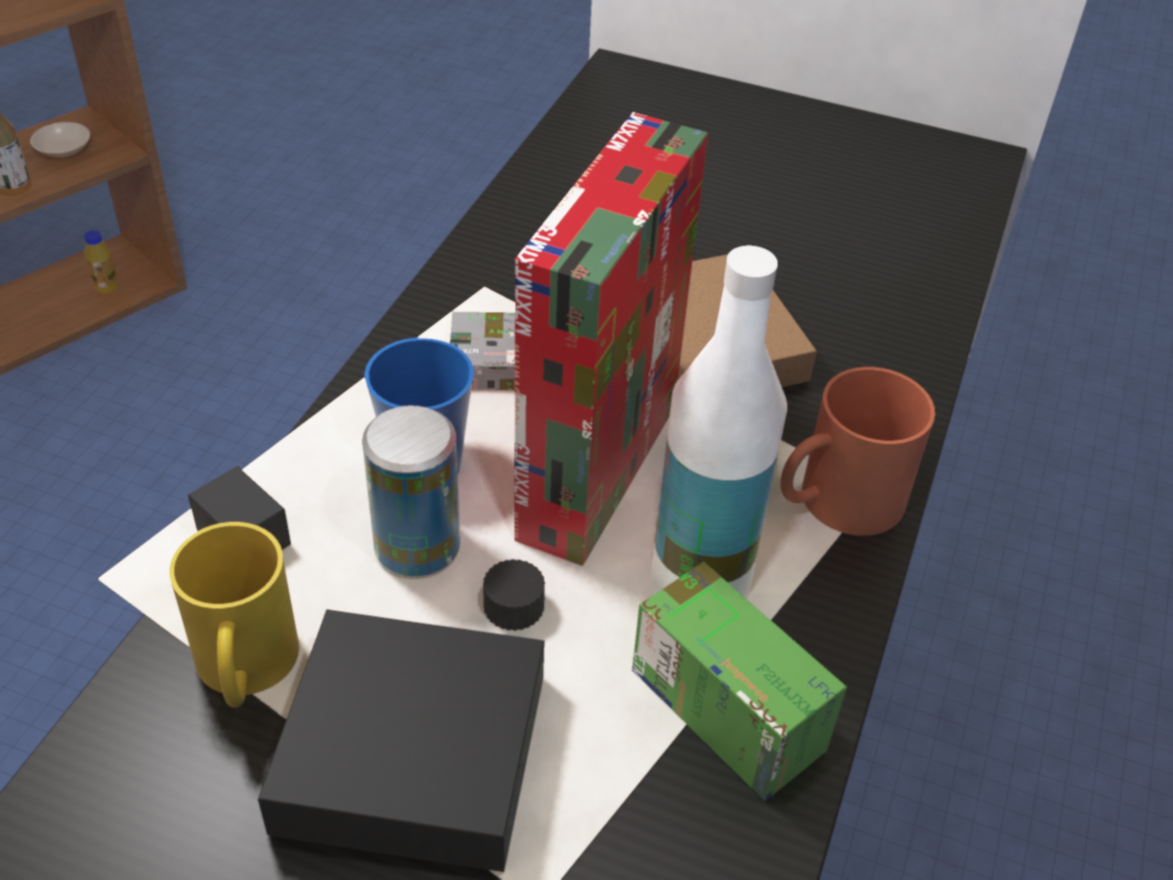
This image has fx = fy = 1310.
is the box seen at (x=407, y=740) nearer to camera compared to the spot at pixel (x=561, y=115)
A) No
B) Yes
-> B
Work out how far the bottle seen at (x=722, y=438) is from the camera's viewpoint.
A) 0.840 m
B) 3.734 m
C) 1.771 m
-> A
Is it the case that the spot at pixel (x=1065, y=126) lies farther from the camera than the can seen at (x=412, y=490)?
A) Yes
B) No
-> A
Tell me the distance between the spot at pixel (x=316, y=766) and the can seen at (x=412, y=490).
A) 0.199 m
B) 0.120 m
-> A
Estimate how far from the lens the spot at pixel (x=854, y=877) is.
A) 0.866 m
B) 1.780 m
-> B
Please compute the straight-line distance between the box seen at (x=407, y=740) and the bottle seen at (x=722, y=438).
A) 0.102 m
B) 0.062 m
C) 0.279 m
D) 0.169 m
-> C
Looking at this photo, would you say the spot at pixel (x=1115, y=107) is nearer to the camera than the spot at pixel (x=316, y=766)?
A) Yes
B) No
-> B
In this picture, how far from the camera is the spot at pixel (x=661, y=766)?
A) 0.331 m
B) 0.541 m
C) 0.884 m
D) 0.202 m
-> C
